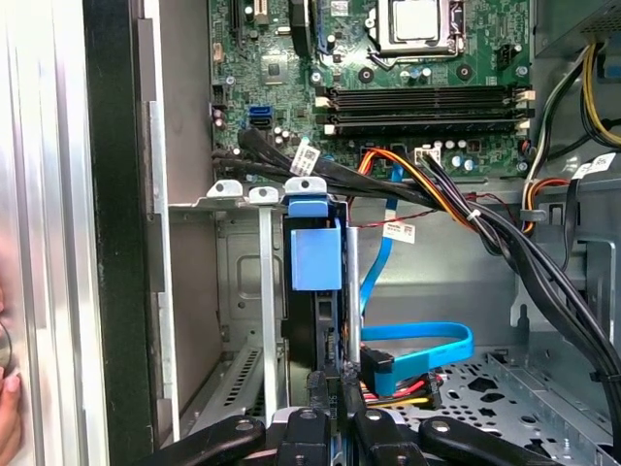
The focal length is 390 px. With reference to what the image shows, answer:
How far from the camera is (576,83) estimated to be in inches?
11.41

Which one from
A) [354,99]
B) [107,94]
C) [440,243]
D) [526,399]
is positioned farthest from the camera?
[440,243]

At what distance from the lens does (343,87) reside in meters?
0.29

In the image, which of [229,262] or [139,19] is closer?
[139,19]

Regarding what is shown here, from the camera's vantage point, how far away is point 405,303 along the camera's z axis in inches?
12.66

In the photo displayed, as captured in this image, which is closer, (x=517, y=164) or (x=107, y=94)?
(x=107, y=94)

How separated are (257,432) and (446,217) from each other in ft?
0.85

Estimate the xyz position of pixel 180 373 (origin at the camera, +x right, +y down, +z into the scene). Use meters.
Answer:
(-0.072, 0.075, 0.214)

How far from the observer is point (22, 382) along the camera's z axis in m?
0.34

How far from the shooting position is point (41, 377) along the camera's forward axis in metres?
0.34

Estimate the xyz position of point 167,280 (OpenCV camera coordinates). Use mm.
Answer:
(-57, 17, 156)

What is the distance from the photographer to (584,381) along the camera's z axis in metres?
0.24

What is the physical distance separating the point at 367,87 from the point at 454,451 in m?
0.26

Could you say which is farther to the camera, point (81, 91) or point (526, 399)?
point (81, 91)

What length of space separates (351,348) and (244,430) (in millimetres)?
81

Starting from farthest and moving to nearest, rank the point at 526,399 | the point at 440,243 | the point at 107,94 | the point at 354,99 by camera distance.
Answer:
the point at 440,243, the point at 354,99, the point at 526,399, the point at 107,94

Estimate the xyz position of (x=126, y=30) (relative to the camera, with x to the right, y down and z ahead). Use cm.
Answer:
(-6.8, -7.8, 14.3)

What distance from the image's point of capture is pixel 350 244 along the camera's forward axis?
0.17 metres

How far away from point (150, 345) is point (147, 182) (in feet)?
0.21

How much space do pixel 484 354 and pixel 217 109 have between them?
0.959ft

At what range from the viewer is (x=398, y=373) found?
167mm

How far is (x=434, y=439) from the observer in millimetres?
99

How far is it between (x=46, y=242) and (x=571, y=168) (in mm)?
439
